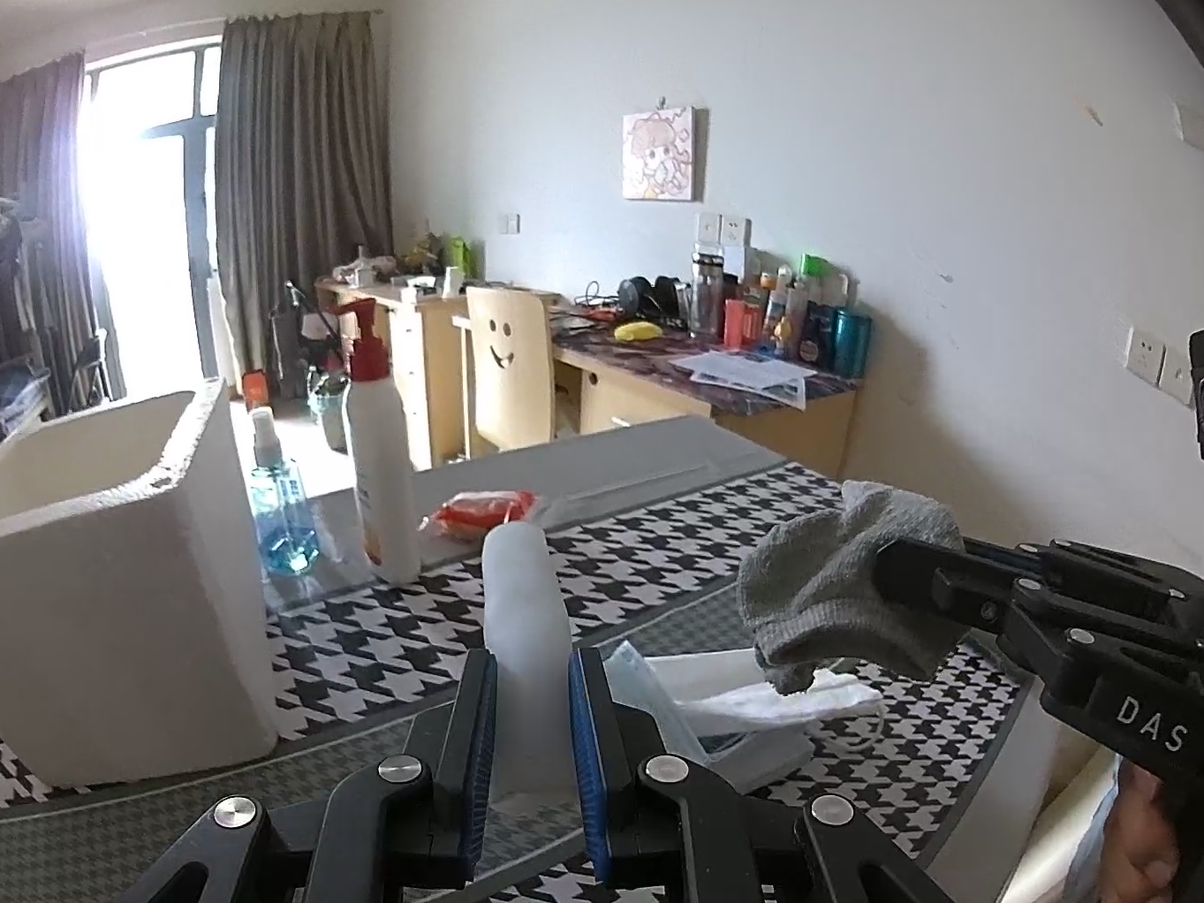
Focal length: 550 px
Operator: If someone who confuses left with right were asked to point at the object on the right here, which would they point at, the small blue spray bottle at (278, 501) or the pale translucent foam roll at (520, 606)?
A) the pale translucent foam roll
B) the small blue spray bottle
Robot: B
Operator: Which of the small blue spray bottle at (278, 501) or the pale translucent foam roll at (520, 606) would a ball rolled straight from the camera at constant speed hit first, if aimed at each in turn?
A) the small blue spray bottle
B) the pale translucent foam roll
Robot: B
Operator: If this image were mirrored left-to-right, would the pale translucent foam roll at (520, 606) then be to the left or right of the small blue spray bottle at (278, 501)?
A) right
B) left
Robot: B
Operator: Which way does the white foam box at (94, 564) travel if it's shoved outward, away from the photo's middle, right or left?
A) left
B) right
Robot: A
